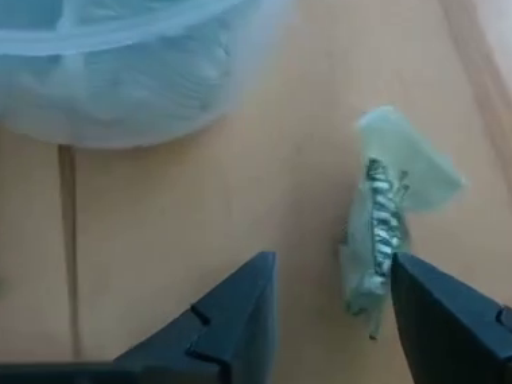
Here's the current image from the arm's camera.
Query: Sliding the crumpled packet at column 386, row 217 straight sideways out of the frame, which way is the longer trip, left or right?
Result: left
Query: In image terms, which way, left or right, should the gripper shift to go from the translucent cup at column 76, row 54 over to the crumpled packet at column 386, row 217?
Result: right
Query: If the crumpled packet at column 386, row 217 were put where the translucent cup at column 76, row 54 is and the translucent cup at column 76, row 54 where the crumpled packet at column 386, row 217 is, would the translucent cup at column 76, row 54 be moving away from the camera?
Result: yes
